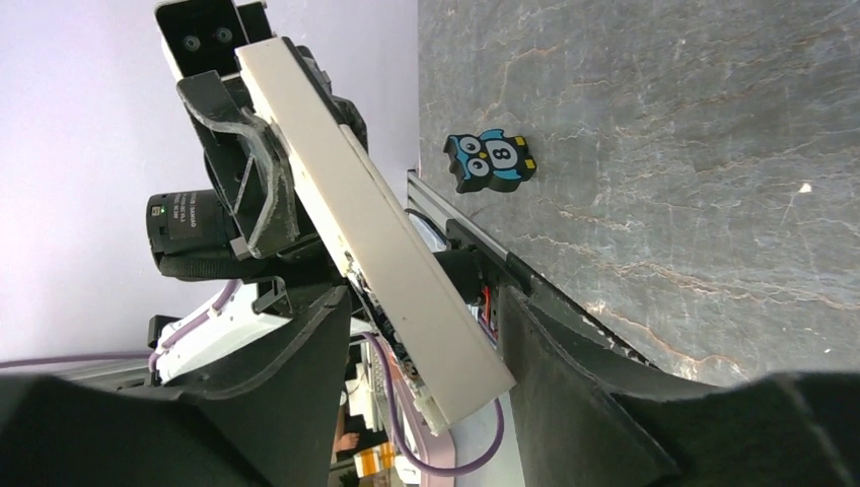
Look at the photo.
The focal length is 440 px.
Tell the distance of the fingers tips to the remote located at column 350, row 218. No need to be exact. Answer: The distance separating the remote located at column 350, row 218 from the fingertips is 0.04 meters.
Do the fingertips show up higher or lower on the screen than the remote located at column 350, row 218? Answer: The fingertips are lower in the image.
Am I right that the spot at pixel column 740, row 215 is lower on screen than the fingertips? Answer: No.
